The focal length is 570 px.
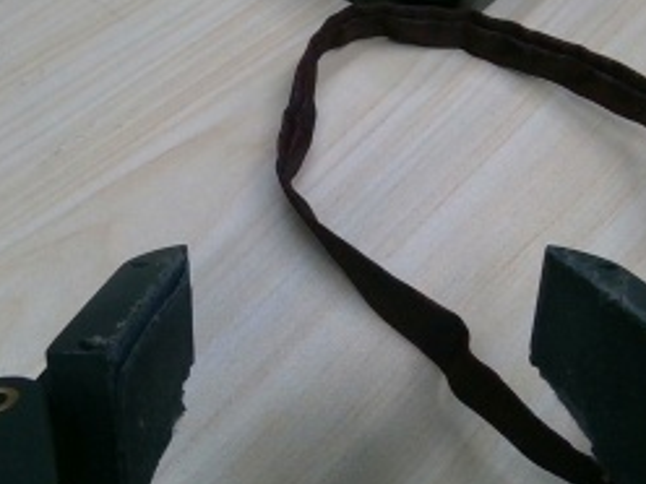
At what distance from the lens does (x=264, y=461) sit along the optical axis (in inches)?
5.05

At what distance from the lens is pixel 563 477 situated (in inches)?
4.91

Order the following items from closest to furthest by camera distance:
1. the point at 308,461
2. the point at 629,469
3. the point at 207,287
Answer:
the point at 629,469, the point at 308,461, the point at 207,287

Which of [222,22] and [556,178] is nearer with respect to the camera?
[556,178]

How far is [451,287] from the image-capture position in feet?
0.489

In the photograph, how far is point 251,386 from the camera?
0.137 metres

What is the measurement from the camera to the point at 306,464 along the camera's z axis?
12.8 centimetres

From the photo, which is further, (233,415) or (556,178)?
(556,178)

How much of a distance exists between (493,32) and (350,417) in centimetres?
12.9

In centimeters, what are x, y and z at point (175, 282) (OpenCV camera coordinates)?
(-2.4, 0.6, 9.0)

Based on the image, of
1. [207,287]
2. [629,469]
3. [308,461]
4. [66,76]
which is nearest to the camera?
[629,469]

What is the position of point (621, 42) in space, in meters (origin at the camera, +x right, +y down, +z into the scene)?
(0.101, -0.067, 0.192)

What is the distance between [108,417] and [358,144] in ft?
0.397

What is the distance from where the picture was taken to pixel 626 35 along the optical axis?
19.4cm

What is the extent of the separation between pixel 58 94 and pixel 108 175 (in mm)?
39

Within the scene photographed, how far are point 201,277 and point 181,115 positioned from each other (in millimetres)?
57

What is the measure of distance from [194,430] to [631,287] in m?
0.098

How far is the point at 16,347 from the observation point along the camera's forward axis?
142 millimetres

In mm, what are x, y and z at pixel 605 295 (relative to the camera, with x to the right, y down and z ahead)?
(40, 8, 80)

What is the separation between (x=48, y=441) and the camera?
0.061m

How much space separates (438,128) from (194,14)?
97 millimetres

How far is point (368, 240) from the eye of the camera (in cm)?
15.6

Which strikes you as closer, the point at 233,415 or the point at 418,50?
the point at 233,415
